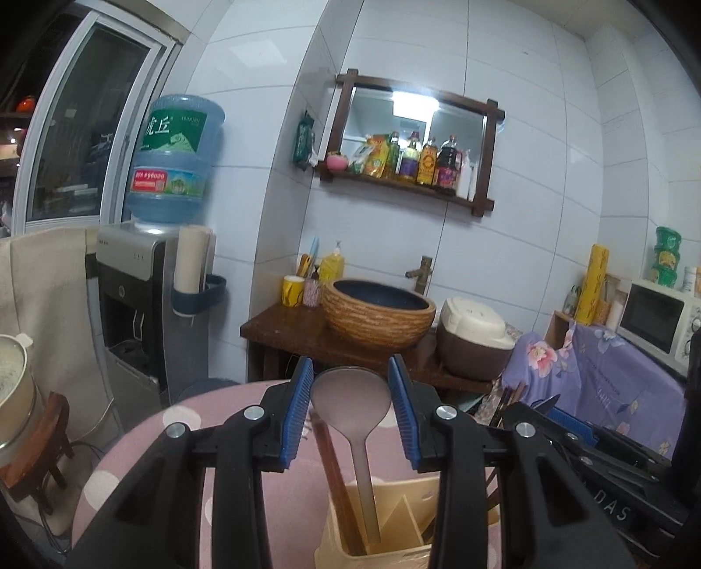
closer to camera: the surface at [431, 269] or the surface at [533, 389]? the surface at [533, 389]
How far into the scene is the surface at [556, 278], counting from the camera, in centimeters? 103 centimetres
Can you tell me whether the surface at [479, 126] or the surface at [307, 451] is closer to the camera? the surface at [307, 451]
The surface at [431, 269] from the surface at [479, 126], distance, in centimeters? 72 centimetres
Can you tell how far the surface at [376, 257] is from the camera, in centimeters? 114 centimetres
